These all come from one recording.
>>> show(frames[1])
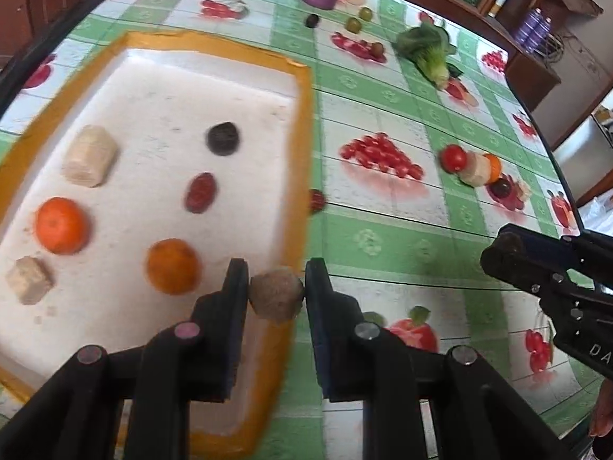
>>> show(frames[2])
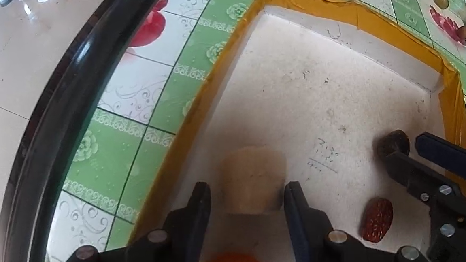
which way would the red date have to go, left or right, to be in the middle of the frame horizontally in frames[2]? left
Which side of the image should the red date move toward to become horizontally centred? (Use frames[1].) right
